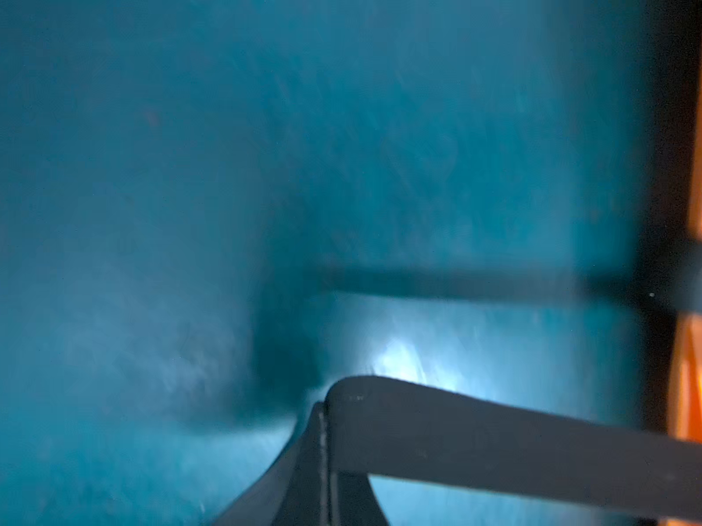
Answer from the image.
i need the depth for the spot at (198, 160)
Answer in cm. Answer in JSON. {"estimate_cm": 8.8}
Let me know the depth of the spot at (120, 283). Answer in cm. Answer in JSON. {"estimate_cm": 8.9}
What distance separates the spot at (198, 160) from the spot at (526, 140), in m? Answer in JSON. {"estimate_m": 0.109}
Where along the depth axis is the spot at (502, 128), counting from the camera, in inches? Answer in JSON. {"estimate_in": 4.1}
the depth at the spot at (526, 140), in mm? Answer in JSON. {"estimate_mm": 106}
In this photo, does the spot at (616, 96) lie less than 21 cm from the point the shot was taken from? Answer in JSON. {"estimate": true}
